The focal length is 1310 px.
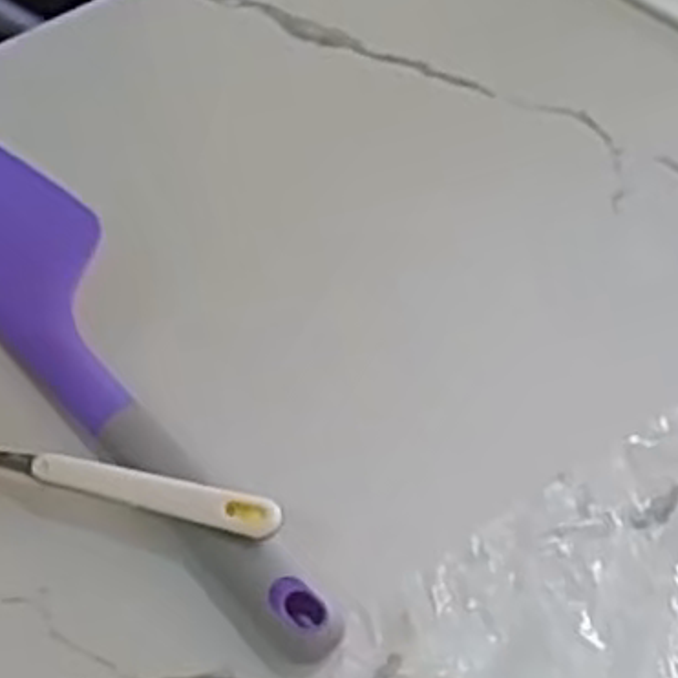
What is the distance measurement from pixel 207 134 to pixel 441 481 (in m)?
0.204

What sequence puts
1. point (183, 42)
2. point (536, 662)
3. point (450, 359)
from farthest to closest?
1. point (183, 42)
2. point (450, 359)
3. point (536, 662)

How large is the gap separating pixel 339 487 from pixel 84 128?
224 millimetres

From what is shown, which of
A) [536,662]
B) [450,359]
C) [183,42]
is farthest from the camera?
[183,42]

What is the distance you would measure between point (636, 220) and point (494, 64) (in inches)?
4.57

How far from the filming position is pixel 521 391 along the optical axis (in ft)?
1.840

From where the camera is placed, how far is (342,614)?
1.652 feet

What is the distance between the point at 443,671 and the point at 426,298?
0.169 meters

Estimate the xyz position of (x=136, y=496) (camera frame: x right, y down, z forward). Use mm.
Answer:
(-82, 63, 518)

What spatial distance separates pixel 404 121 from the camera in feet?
2.091

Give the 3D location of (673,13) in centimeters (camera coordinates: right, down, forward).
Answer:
(16.4, -15.9, 68.2)

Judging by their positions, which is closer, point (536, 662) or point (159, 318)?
point (536, 662)

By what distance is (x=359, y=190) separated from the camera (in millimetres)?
607

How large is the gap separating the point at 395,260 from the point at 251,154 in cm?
8.7

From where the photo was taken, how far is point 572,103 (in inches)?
25.71

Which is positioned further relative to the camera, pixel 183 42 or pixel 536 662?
pixel 183 42

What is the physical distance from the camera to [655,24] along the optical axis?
0.679 m

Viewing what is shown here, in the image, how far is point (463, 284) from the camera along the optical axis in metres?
0.586

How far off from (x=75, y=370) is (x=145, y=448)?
0.169 ft

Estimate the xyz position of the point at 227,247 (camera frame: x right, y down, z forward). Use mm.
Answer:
(-50, -40, 591)

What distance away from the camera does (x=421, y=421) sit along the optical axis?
0.550m

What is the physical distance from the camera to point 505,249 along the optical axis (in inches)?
23.51
